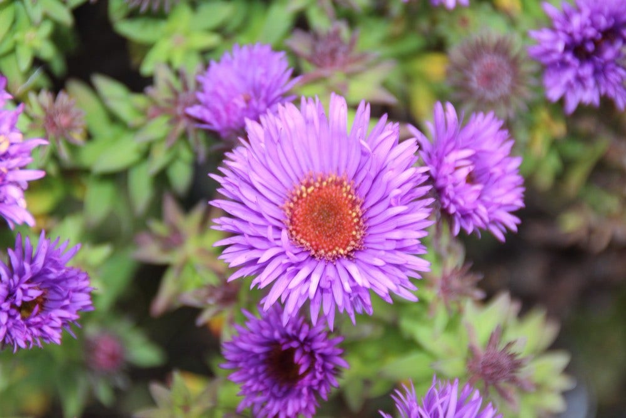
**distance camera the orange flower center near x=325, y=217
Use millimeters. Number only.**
166

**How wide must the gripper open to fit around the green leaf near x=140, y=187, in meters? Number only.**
0.005

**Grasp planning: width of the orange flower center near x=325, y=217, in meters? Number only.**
0.014

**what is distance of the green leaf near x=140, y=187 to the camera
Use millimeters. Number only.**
189

